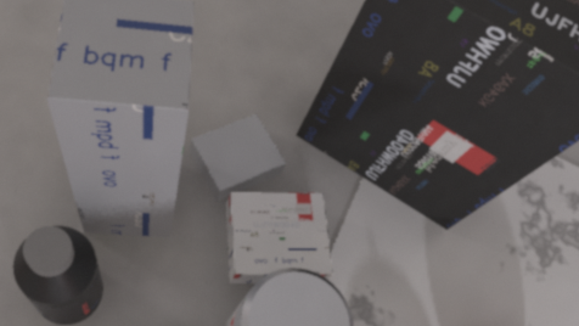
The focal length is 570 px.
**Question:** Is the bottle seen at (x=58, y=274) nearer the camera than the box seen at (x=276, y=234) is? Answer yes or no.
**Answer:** yes

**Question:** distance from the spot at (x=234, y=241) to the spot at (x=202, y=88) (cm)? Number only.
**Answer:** 17.2

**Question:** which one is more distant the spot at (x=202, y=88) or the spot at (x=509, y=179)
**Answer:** spot at (x=202, y=88)

